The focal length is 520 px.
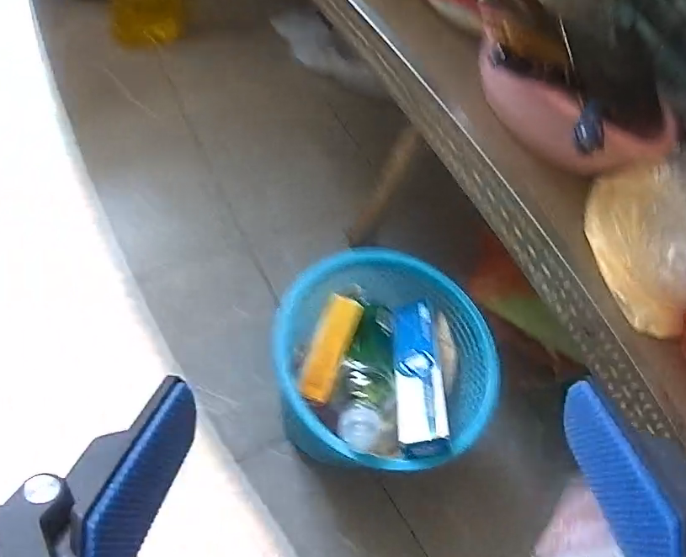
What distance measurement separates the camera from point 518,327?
76.1cm

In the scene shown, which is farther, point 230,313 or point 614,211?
point 230,313

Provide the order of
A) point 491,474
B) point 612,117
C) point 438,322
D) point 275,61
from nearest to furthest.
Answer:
1. point 612,117
2. point 438,322
3. point 491,474
4. point 275,61

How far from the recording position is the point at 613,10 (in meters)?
0.58

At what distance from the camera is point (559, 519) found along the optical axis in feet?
2.25

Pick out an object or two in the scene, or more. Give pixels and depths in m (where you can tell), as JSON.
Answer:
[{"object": "low metal shelf", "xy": [508, 206], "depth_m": 0.518}, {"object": "blue-and-white carton", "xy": [417, 382], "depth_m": 0.538}, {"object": "yellowish bag", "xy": [627, 257], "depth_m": 0.463}, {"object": "orange-yellow box", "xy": [331, 347], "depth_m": 0.557}, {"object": "blue mesh wastebasket", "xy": [463, 331]}, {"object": "pink basin", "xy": [552, 122], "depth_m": 0.485}]

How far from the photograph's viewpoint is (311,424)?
0.48 m

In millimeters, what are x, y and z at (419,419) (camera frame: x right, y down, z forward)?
(74, 140, 499)

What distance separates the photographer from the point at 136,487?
8.4 cm

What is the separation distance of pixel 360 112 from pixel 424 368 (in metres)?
0.67

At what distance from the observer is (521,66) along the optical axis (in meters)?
0.42

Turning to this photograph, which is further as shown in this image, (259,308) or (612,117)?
(259,308)

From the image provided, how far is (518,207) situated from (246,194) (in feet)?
1.63

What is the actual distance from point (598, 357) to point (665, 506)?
0.45 m

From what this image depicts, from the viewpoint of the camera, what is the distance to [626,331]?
17.89 inches

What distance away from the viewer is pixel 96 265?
22.9 cm

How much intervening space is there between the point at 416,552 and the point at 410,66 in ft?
2.06

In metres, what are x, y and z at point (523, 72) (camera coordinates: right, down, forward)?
(0.163, -0.187, 0.428)
